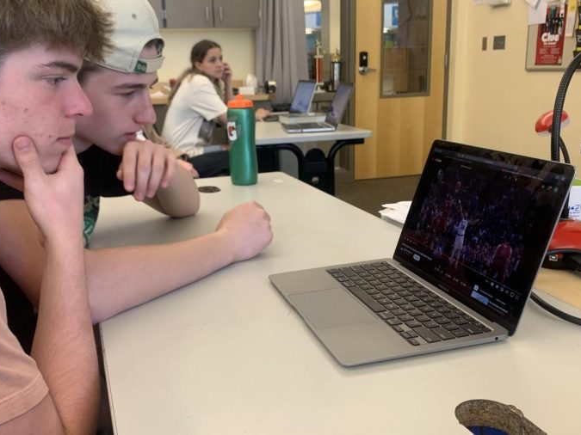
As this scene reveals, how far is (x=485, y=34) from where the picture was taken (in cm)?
437

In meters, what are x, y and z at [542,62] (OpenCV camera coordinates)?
(1.69, -1.04, 3.81)

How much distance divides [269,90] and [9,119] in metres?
4.30

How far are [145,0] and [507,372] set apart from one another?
1.01 m

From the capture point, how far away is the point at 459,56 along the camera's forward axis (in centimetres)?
472

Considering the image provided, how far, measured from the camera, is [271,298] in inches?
34.0

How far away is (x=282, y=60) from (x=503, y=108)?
1911 mm

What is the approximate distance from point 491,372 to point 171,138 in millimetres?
3123

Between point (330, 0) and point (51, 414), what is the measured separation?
5028mm

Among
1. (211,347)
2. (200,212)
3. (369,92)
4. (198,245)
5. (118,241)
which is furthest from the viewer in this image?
(369,92)

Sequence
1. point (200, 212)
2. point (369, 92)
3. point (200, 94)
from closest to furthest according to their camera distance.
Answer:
point (200, 212) < point (200, 94) < point (369, 92)

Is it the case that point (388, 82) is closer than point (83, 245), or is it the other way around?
point (83, 245)

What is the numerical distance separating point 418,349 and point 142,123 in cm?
80

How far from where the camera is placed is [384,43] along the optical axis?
191 inches

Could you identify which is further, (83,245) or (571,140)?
(571,140)

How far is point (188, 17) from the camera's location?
4.77 metres

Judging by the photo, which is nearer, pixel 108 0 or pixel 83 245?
pixel 83 245

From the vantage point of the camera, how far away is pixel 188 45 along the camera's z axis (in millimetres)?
5125

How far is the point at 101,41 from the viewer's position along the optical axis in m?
1.00

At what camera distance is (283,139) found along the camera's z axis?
3074 millimetres

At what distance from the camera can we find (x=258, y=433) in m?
0.55

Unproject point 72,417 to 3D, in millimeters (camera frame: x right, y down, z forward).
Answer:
(-252, 232, 647)

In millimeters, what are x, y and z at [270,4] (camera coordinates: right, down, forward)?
(-173, -1853, 4896)
